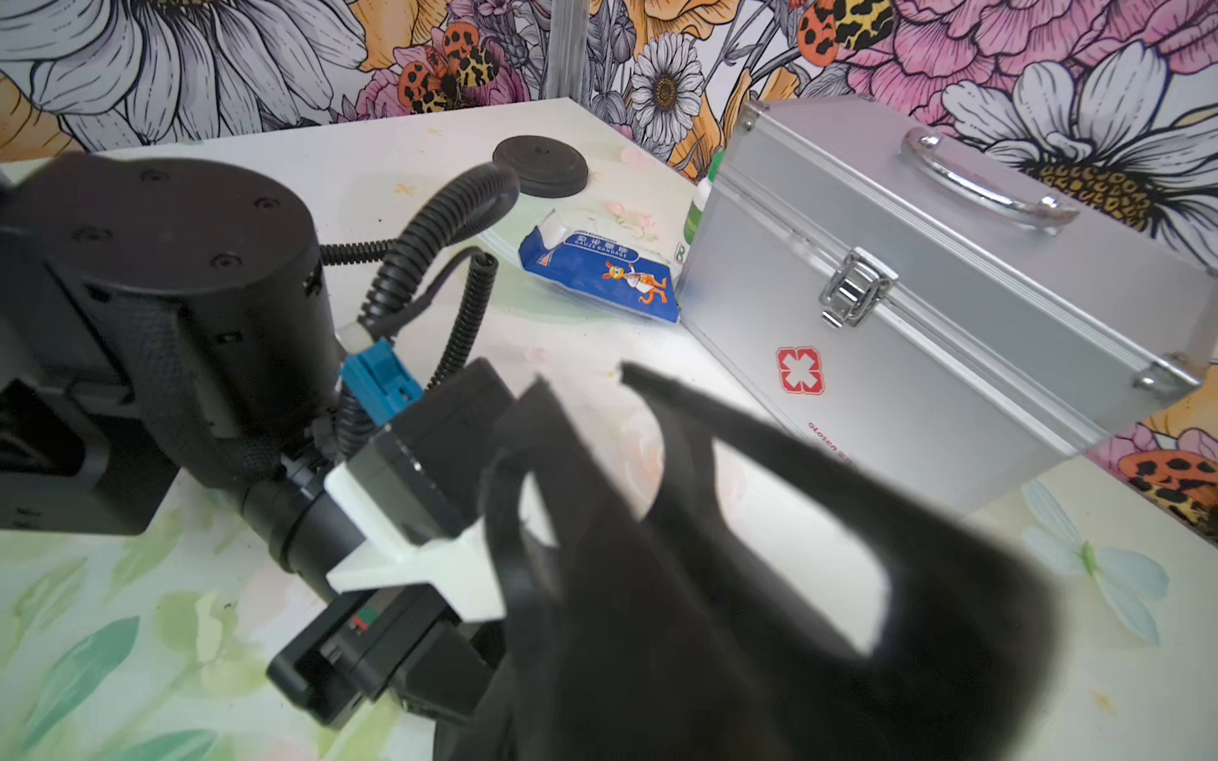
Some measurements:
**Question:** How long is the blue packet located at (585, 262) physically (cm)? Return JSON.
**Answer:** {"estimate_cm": 13.4}

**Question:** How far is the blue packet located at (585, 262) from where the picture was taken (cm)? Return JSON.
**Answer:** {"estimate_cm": 35.7}

